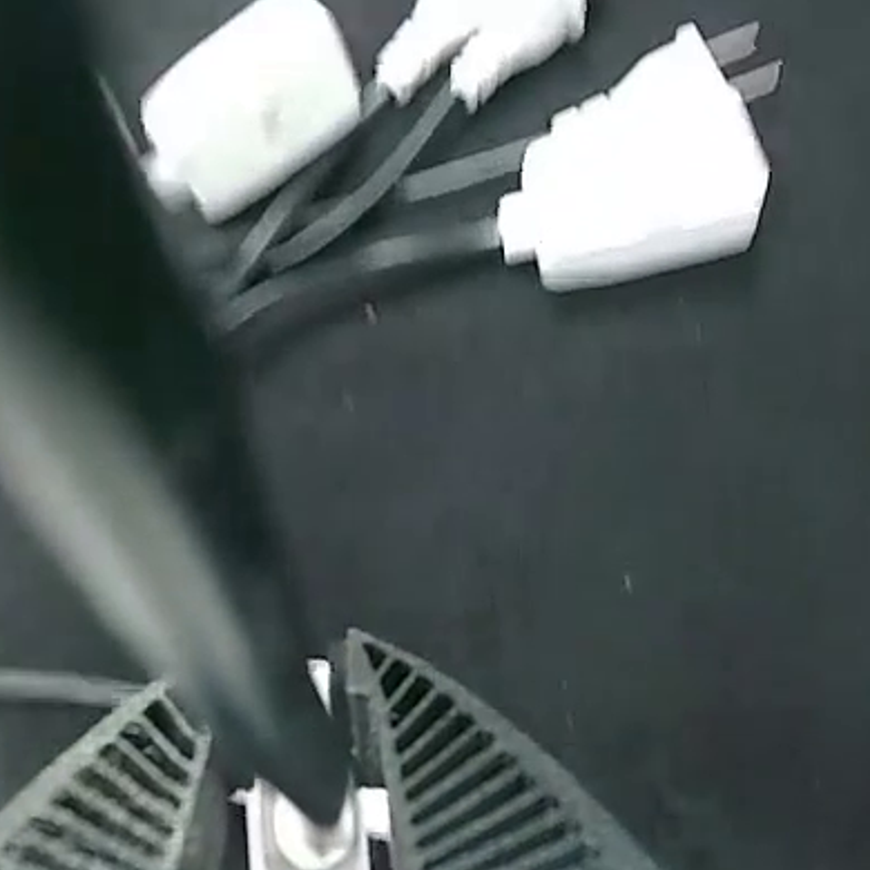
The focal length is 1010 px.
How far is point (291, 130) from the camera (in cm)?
24.2
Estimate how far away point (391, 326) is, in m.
0.235
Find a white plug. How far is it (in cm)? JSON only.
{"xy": [645, 177], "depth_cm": 21.5}
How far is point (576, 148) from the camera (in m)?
0.222
